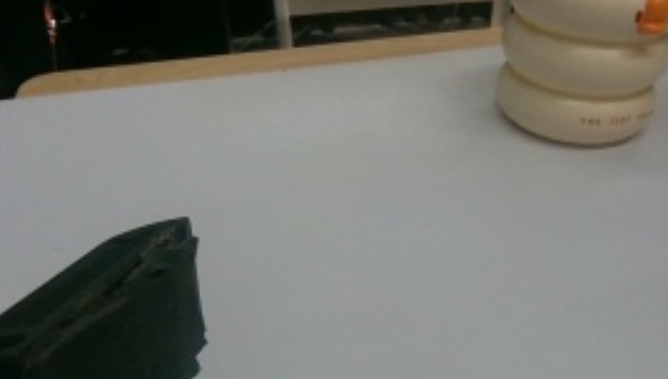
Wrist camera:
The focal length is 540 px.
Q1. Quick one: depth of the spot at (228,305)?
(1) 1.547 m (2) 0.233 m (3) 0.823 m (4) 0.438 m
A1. (2)

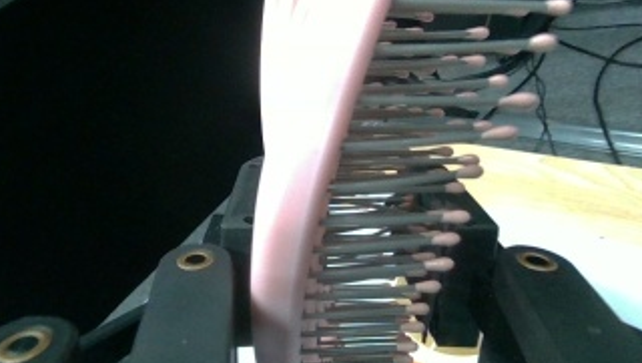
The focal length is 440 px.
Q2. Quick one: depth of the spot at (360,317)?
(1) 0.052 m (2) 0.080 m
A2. (2)

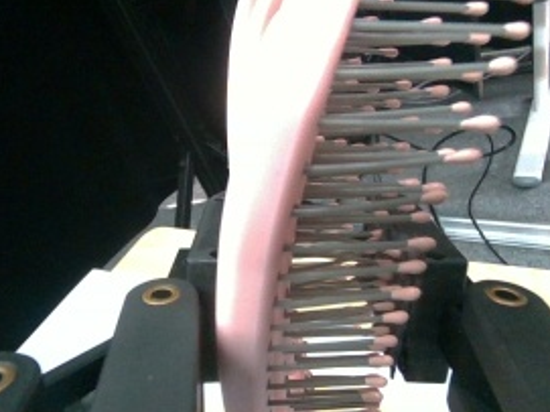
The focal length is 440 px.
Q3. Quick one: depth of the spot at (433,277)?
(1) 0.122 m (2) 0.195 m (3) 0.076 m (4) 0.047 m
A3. (3)

